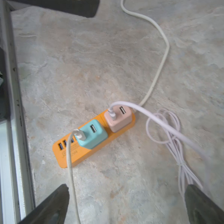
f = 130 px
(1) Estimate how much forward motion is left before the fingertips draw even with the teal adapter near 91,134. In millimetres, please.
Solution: About 105 mm
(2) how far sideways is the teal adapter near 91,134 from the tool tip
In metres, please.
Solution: 0.057 m to the left
